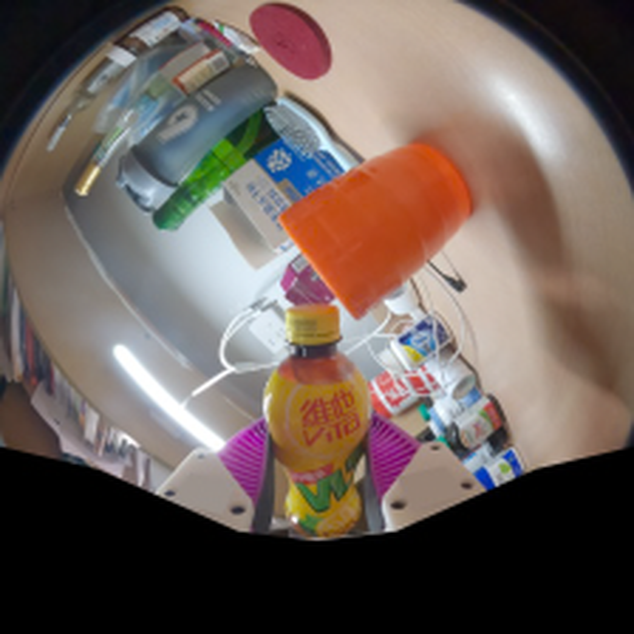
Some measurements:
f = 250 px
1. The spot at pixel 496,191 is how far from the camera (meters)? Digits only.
0.086
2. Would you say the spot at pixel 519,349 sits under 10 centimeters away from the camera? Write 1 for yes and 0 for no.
0
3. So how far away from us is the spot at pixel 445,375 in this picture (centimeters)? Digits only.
33.7
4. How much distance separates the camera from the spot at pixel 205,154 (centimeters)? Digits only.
23.0
